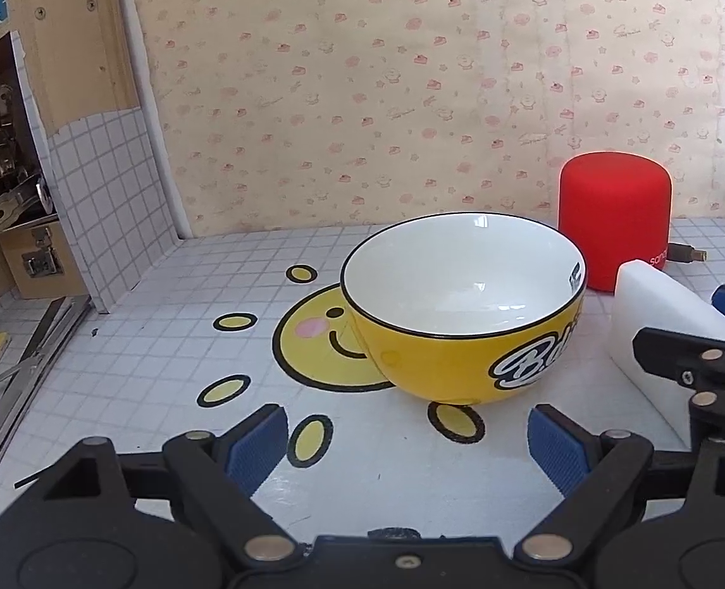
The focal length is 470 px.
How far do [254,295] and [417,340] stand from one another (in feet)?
0.659

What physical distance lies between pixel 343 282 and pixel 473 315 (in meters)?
0.074

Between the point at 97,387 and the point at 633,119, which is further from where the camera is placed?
the point at 633,119

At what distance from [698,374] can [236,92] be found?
38.9cm

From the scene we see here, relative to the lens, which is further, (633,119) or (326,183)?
(326,183)

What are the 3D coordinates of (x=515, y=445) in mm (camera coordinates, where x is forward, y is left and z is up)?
(193, -67, -67)

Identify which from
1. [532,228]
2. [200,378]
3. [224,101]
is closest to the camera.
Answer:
[532,228]

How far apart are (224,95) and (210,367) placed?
0.241 meters

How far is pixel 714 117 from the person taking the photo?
0.969ft

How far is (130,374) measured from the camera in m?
0.281

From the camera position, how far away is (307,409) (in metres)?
0.234

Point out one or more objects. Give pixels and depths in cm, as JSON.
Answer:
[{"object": "shelf", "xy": [74, 6], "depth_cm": 28.3}, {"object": "table", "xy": [114, 328], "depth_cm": 33.5}]

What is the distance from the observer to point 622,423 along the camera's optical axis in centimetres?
18.8

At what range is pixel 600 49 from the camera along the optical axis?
29.3 cm

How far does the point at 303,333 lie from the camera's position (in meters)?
0.293

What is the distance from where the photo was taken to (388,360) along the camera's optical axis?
0.612 feet

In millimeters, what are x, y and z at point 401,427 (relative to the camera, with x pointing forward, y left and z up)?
(214, -18, -63)

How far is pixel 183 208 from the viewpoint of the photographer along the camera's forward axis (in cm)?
45.3
